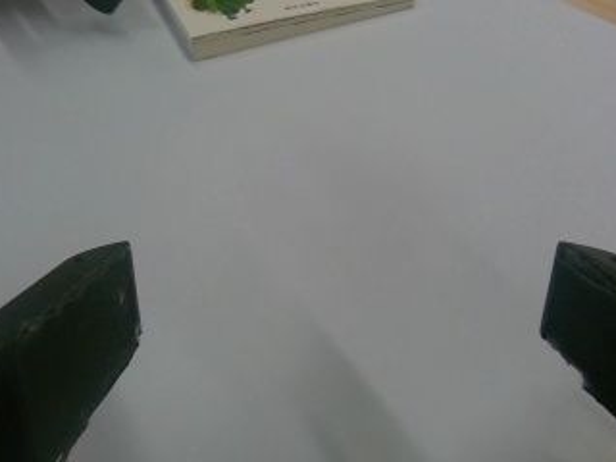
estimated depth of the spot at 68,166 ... 21.1cm
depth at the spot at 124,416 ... 14.6cm
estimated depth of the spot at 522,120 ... 24.6cm
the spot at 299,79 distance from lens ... 25.9cm
